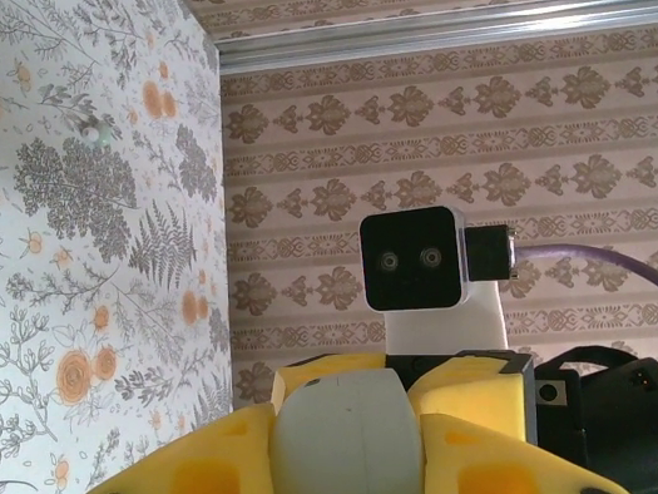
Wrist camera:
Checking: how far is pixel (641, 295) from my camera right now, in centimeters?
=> Its depth is about 71.0 centimeters.
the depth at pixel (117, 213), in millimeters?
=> Looks like 452 millimeters.
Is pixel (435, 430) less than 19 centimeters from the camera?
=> yes
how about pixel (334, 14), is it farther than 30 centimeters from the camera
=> yes
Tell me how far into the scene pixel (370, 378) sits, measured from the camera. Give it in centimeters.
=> Maybe 8.7 centimeters.
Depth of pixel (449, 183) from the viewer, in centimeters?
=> The camera is 76.2 centimeters from pixel (449, 183).
